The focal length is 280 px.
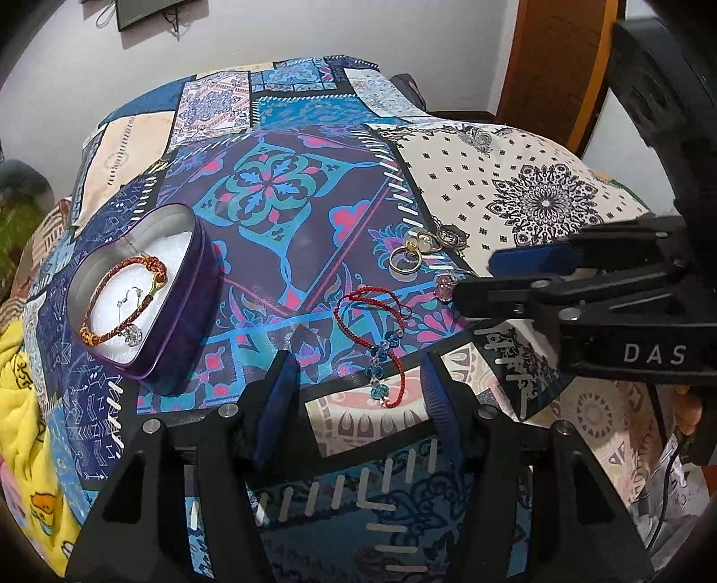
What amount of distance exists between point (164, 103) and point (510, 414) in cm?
74.0

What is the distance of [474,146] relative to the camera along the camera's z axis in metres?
0.24

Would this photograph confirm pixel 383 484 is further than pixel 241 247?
No

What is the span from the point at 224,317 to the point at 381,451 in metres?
0.10

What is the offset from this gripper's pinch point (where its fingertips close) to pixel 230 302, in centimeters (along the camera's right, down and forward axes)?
(-6.7, -2.8, 0.1)

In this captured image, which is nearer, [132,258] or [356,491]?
[356,491]

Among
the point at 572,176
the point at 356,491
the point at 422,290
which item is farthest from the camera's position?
the point at 572,176

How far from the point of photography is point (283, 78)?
0.48 metres

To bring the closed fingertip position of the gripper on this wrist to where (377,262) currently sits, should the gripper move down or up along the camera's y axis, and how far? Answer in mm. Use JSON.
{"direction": "up", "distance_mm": 50}

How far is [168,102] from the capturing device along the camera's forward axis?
39.2cm

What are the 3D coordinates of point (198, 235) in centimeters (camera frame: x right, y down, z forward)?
(-8.0, -2.7, 11.9)

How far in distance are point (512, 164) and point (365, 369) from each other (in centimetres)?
24.2

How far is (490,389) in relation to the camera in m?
0.11

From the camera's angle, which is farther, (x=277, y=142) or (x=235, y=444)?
(x=277, y=142)

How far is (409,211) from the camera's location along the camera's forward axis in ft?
0.60

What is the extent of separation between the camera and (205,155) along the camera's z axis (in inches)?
7.76

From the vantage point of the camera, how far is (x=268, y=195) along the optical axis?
17.1cm

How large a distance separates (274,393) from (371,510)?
0.190ft

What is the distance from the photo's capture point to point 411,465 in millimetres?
92

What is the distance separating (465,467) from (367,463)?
0.04m

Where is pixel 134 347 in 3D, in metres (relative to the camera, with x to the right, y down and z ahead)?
(-0.093, 0.024, 0.084)

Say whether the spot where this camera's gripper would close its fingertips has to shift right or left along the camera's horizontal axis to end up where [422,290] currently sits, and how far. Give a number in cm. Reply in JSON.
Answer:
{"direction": "right", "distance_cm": 3.5}

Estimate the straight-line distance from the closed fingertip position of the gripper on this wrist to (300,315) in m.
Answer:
0.04

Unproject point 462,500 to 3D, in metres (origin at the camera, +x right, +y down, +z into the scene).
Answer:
(0.042, 0.086, 0.081)

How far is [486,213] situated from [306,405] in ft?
0.61

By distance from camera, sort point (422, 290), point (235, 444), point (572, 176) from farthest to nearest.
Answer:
point (572, 176) > point (422, 290) > point (235, 444)

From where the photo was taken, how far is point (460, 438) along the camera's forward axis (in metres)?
0.07
